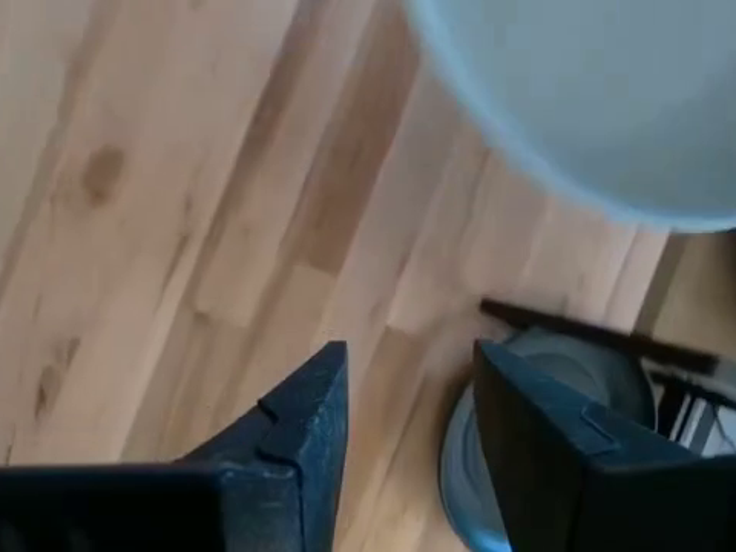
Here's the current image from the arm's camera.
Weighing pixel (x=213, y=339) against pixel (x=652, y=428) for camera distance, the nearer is pixel (x=213, y=339).
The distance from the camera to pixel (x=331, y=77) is 31.7 cm.
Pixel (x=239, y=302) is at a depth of 31.5 cm.
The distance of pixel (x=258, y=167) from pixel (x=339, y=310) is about 10.6 cm.
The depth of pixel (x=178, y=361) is 30.8 cm.
